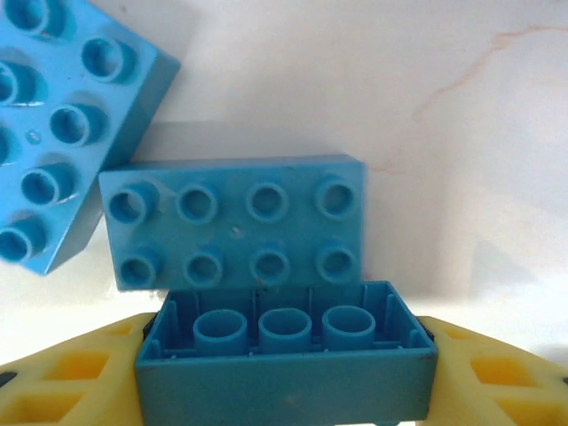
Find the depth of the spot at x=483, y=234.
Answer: Approximately 10.8 centimeters
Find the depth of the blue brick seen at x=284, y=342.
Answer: Approximately 7.5 centimeters
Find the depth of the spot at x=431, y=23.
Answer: Approximately 9.2 centimeters
